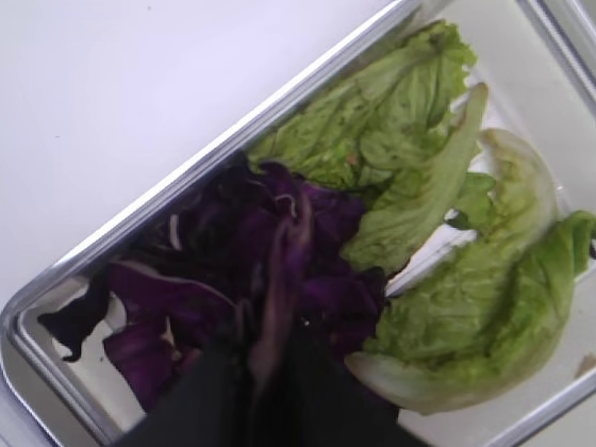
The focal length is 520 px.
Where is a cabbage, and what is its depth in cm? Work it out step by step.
Pixel: (481, 324)
Opposite edges: (415, 410), (552, 185)
Size in pixels = sqrt((552 - 415)**2 + (410 - 185)**2) = 263 px
Physical size ~ 9.9 cm
Depth = focal length * physical size / size in pixels = 520 * 9.9 / 263 = 19.6 cm
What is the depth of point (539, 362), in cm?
18.6
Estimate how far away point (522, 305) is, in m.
0.189
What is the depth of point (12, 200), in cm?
21.2
